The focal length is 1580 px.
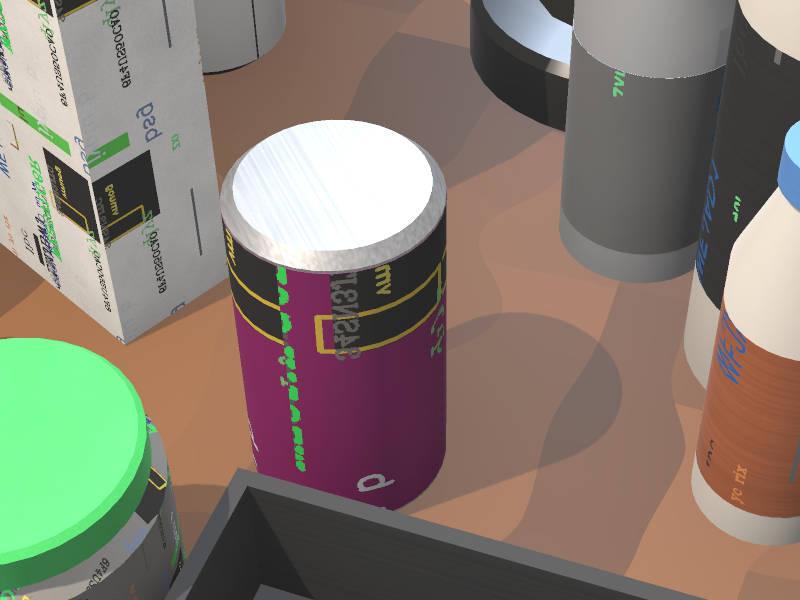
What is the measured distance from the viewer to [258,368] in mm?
480

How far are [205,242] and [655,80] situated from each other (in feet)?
0.573

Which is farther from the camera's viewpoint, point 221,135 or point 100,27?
point 221,135

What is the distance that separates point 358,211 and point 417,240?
0.019 m

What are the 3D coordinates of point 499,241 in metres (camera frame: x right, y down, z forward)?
(0.039, -0.023, 0.616)

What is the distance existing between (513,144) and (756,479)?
0.709 feet

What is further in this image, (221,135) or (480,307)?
(221,135)

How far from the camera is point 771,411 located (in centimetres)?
46.8

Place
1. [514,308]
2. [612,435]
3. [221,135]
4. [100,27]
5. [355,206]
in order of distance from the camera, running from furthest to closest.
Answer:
1. [221,135]
2. [514,308]
3. [612,435]
4. [100,27]
5. [355,206]

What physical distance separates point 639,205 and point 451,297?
7.9 centimetres

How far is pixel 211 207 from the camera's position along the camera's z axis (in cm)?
57.6

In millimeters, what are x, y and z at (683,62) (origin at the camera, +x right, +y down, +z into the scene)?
(95, -79, 526)

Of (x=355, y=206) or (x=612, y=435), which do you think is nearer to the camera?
(x=355, y=206)

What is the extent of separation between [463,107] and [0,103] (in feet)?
0.694

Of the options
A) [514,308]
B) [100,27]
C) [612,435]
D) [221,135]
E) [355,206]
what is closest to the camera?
[355,206]

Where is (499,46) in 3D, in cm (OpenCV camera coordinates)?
(4.1, -10.5, 65.5)

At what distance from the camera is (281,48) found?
0.709 m

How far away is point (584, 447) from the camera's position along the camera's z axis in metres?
0.542

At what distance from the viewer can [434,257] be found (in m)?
0.456

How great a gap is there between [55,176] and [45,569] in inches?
7.11

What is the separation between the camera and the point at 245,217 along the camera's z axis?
1.465 ft

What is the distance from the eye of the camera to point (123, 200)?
0.540 m

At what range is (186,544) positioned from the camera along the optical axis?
51.6 centimetres
